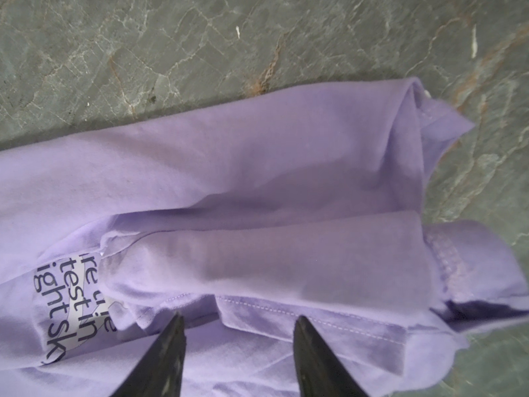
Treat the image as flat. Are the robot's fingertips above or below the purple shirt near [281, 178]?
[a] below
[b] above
a
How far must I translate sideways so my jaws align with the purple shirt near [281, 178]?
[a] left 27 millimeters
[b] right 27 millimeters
b
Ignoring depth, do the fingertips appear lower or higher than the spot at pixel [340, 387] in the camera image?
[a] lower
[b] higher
b
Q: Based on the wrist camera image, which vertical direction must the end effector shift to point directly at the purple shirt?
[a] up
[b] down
a
